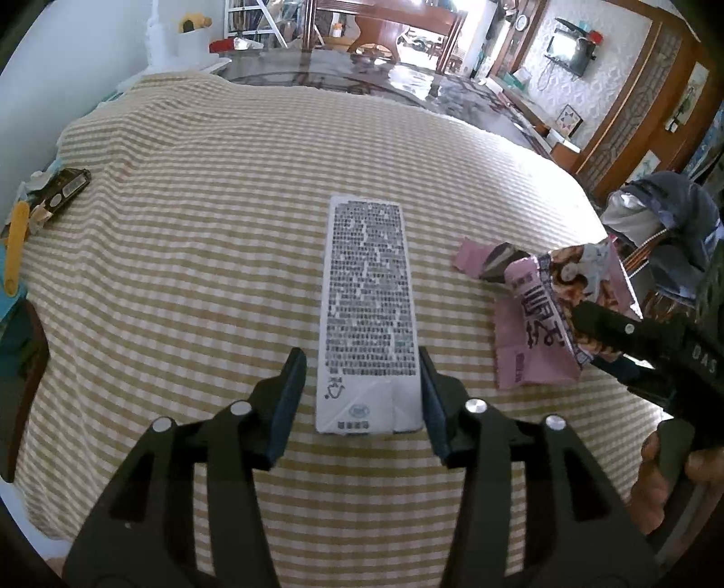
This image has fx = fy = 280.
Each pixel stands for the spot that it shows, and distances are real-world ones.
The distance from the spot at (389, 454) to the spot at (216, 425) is 0.093 metres.
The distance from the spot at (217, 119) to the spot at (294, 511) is 0.361 metres.
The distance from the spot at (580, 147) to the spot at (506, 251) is 2.906 metres.
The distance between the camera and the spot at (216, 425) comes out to 0.065 metres.
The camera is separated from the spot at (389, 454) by 0.123 metres.
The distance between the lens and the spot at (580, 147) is 1.806 metres.
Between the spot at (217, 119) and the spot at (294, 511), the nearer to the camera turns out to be the spot at (294, 511).
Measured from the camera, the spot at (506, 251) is 0.159 metres away.
